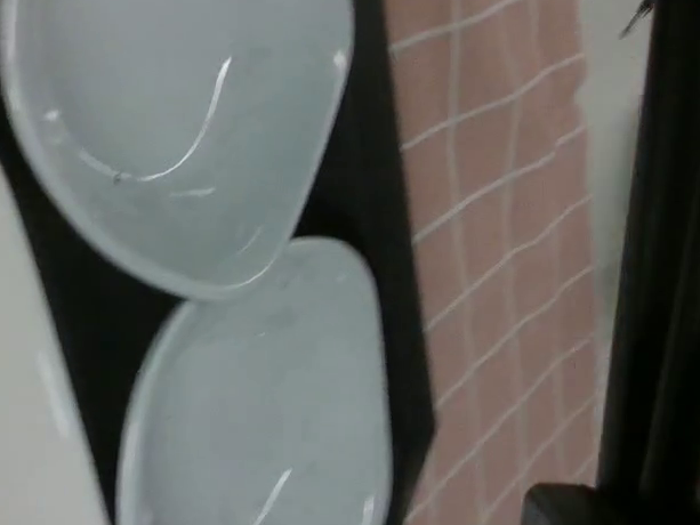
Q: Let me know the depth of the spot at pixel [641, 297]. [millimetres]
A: 106 millimetres
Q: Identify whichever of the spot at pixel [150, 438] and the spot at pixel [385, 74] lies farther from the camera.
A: the spot at pixel [385, 74]
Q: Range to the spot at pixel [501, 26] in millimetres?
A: 476 millimetres
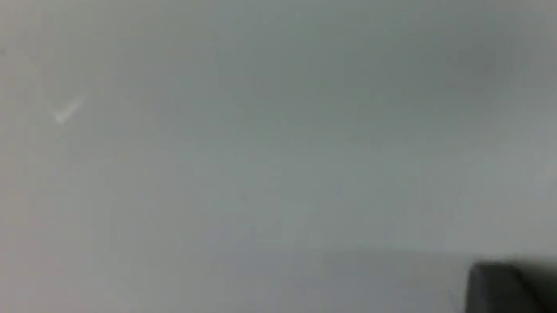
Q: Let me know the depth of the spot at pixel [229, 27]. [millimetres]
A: 109 millimetres
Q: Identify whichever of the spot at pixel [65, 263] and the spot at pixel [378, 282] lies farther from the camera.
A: the spot at pixel [65, 263]
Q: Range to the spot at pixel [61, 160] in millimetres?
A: 137 millimetres
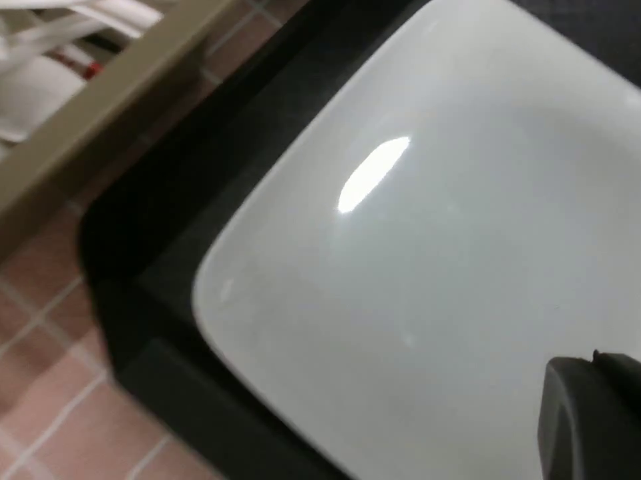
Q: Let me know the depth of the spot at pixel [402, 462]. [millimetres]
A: 253 millimetres
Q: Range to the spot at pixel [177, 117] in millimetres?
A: 300 millimetres
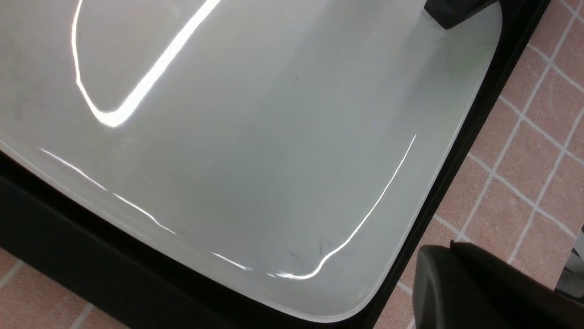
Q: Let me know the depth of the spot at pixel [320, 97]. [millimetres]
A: 237 millimetres
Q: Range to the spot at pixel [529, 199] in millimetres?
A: 272 millimetres
